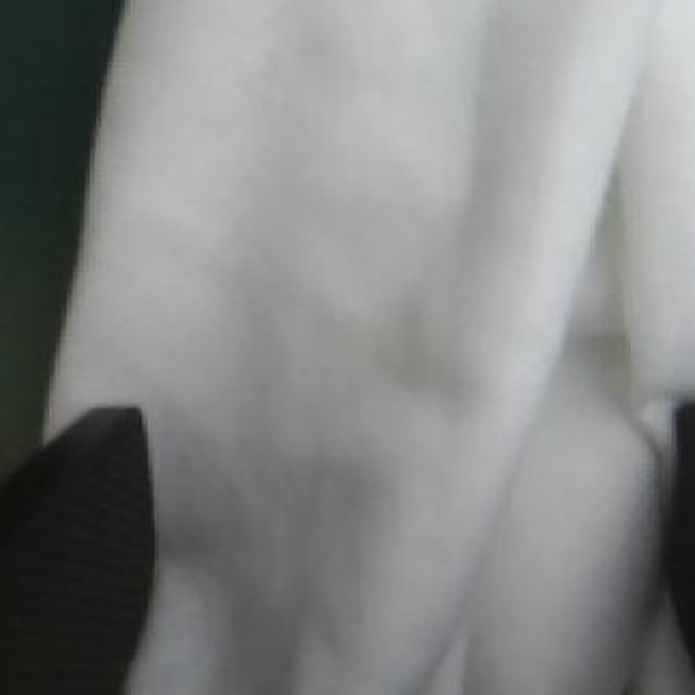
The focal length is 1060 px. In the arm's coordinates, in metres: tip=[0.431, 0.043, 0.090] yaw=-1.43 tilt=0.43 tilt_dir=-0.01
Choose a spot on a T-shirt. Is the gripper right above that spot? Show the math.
T-shirt: pixel (438, 170)
Spot straight below the gripper: (421, 481)
Gap right in the image ≈ 0.002 m
Gap up in the image ≈ 0.035 m
Image right, in the arm's axes = (cos(yaw), sin(yaw)) = (cos(-1.43), sin(-1.43)) = (0.140, -0.990)
Image up, in the arm's axes = (-sin(yaw), cos(yaw)) = (0.990, 0.140)
Move = gap right · image right + gap up · image up = 0.002 · (0.140, -0.990) + 0.035 · (0.990, 0.140) = (0.035, 0.003) m
Goal = tip + move = (0.431, 0.043) + (0.035, 0.003) = (0.466, 0.046) m
Length of the move = √(0.035² + 0.003²) = 0.035 m
Lined up (within 0.02 m)? 0.035 ≥ 0.02, so no
